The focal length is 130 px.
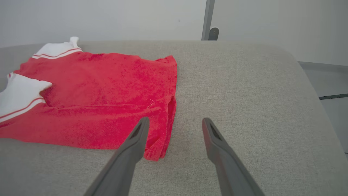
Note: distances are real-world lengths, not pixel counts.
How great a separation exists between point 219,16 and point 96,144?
2.192 feet

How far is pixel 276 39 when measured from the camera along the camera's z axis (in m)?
0.649

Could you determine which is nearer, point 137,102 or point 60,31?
point 137,102

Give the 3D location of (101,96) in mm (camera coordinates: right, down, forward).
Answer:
(-147, -5, 268)

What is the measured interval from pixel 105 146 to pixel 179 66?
0.736 feet

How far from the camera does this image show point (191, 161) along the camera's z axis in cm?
21.1

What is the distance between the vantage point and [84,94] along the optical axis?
0.899ft

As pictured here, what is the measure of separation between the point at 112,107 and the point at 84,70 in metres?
0.143

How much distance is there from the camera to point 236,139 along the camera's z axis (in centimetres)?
22.8

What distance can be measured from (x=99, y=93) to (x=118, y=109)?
64 millimetres

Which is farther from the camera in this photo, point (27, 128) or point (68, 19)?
point (68, 19)

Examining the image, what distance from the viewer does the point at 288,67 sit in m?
0.327

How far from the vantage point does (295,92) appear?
286mm

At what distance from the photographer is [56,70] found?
0.323 metres

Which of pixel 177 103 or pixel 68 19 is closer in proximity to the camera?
pixel 177 103

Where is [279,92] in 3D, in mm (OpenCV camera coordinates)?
(228, -13, 285)

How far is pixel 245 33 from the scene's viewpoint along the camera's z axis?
0.644m
